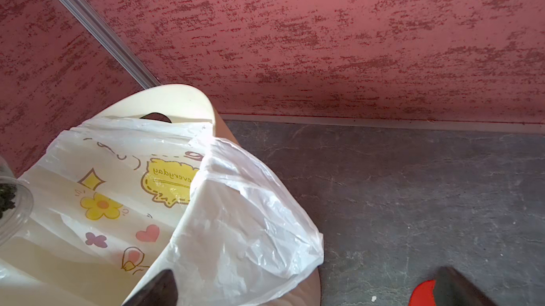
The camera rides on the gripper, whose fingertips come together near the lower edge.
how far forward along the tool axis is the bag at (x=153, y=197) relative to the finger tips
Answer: Along the tool axis, the bag at (x=153, y=197) sits beyond the tool tip by 20.1 centimeters.
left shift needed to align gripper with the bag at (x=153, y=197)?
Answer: Yes.
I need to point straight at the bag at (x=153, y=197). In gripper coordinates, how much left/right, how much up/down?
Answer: The in-plane displacement from the gripper axis to the bag at (x=153, y=197) amounts to 18.9 centimeters to the left and 12.4 centimeters down.
